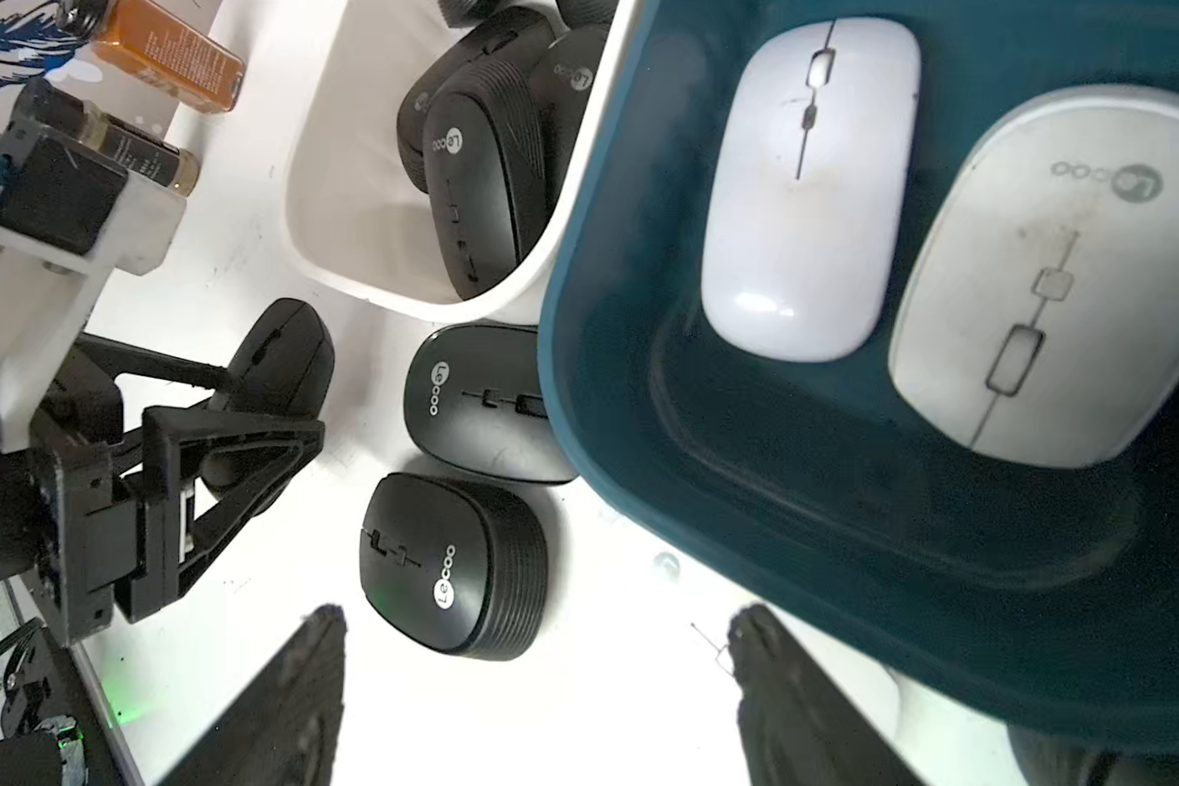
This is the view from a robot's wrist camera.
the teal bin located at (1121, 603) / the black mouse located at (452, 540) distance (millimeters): 188
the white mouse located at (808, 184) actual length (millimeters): 109
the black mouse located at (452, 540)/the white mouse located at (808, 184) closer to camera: white mouse
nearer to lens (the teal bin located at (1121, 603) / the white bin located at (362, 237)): teal bin
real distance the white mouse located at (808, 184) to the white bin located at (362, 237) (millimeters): 205
